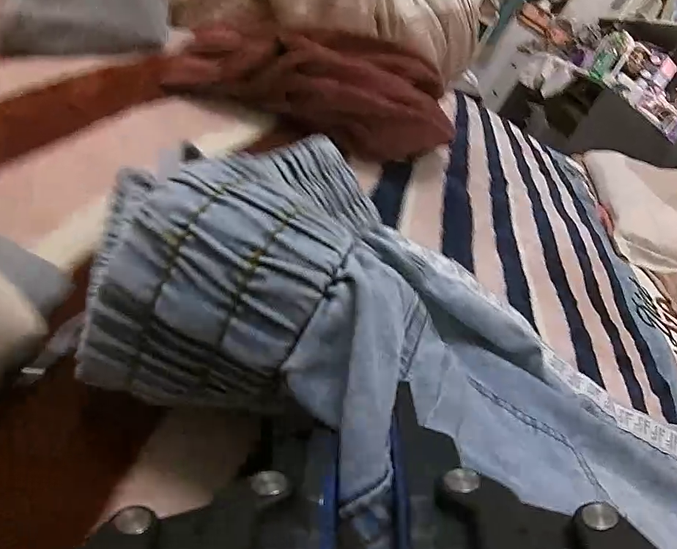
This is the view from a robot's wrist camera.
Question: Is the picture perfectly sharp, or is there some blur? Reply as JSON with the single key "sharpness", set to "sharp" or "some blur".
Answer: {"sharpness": "some blur"}

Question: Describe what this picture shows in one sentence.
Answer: A black gripper holds a light blue denim garment with a gathered elastic waist over a bed with striped covers, with other crumpled fabric and a cluttered surface in the background.

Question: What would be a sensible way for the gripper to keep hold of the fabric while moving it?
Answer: Pinch firmly and lift slowly

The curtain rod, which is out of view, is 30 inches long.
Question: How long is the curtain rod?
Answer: 30 inches

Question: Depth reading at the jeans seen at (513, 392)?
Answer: 20.0 cm

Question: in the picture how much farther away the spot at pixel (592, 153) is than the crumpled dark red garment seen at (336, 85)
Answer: 75.5 cm

